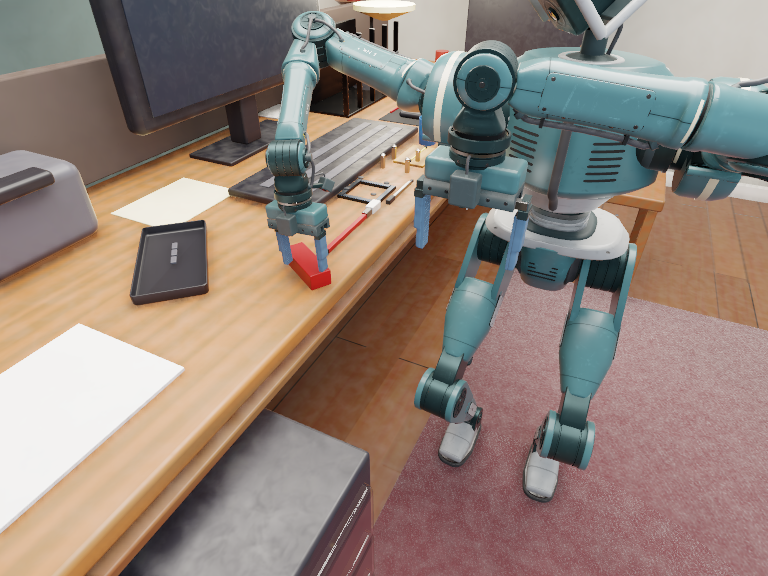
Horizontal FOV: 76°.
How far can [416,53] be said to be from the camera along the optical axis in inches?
135.99

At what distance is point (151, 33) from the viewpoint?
114.5 cm

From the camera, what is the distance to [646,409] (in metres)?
1.656

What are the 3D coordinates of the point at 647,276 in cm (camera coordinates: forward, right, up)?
(231.6, 125.2, 5.5)

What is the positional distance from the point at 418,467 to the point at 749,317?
1.620 meters

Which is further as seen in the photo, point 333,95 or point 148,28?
point 333,95

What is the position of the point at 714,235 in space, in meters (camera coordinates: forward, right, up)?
(2.636, 1.787, 0.284)

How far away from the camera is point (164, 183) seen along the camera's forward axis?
137.8 cm

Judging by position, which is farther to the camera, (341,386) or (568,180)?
(341,386)

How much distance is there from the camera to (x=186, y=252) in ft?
3.523

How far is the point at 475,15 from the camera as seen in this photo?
2591 millimetres

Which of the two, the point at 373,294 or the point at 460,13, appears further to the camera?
the point at 460,13

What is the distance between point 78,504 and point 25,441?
0.143 meters

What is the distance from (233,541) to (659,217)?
9.469 ft

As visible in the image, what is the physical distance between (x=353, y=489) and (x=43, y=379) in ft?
1.680

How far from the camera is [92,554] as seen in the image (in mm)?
569

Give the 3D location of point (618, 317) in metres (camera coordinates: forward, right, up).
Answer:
(1.042, 0.501, -0.063)

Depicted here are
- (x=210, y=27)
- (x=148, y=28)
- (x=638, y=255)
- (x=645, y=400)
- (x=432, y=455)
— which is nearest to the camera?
(x=148, y=28)

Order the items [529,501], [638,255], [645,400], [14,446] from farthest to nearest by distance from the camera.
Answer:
[638,255] > [645,400] > [529,501] > [14,446]

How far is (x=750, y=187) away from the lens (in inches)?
116.26

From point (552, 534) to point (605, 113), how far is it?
1201 millimetres

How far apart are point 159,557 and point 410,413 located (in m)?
1.076

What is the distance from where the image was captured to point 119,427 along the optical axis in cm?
69.3
